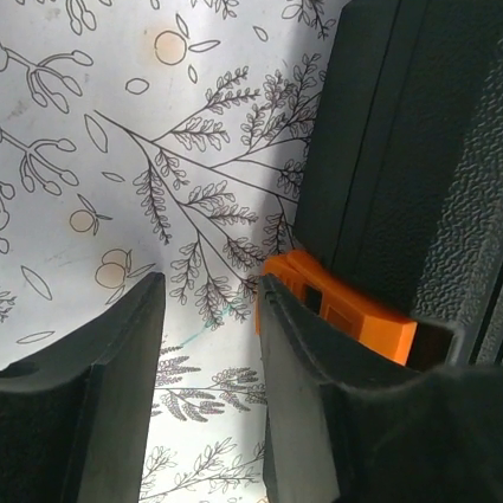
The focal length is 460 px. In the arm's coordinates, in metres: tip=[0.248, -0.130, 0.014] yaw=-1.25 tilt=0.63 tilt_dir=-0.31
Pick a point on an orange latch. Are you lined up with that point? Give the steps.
Orange latch: at (348, 308)
Spot straight below the gripper: (201, 273)
Gap right in the image: about 0.024 m
Gap up in the image: about 0.008 m (measured in the arm's xy plane; from this camera angle, the point appears below the landing spot)
Image right, in the arm's axes = (cos(yaw), sin(yaw)) = (cos(-1.25), sin(-1.25)) = (0.315, -0.949)
Image up, in the arm's axes = (-sin(yaw), cos(yaw)) = (0.949, 0.315)
Move = gap right * image right + gap up * image up = 0.024 * (0.315, -0.949) + 0.008 * (0.949, 0.315) = (0.015, -0.020) m
Goal = tip + move = (0.248, -0.130) + (0.015, -0.020) = (0.263, -0.150) m
Distance to move = sqrt(0.015^2 + (-0.020)^2) = 0.025 m
Lined up (within 0.02 m)? 0.025 >= 0.02, so no
